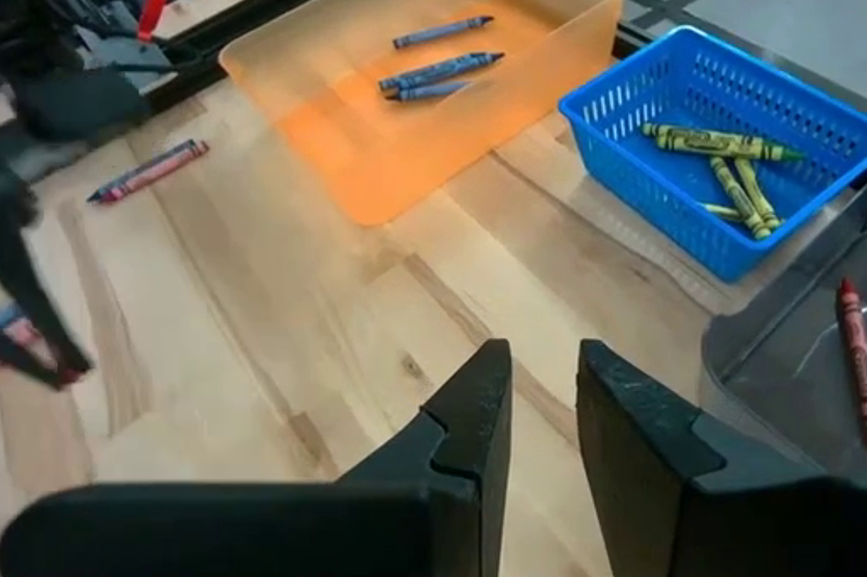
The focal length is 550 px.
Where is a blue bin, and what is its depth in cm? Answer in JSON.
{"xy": [691, 83], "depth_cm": 37.5}
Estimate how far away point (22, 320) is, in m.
0.37
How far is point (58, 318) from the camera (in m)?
0.23
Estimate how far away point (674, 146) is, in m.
0.36
